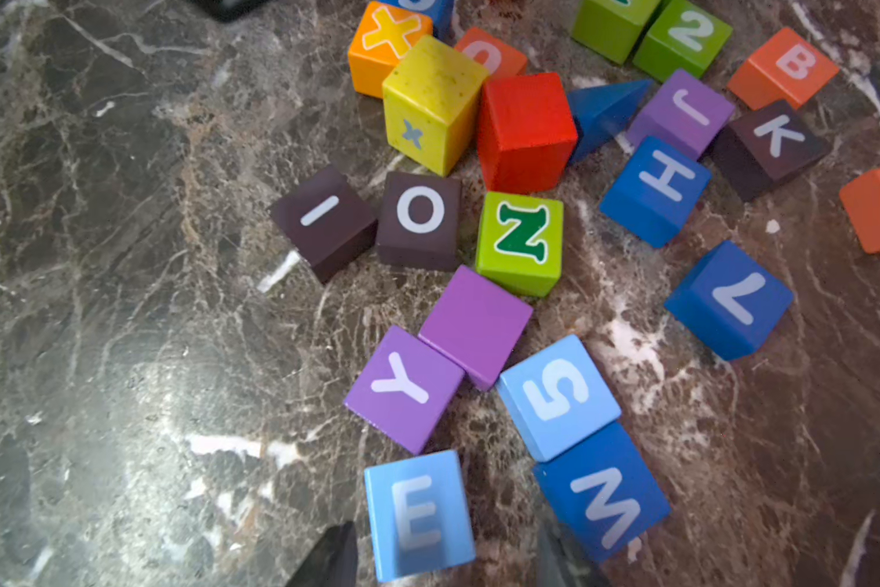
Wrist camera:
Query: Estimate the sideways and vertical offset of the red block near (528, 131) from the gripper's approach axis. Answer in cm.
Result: Right: 3.0cm; up: 8.3cm
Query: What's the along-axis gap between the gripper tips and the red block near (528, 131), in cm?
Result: 8.9cm
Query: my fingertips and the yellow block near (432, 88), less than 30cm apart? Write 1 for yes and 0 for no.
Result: 1
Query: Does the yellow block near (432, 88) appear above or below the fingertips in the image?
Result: Above
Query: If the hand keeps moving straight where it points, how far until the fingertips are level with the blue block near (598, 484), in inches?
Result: 1.0in
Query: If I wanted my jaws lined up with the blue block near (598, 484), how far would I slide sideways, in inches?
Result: Right: 1.9in
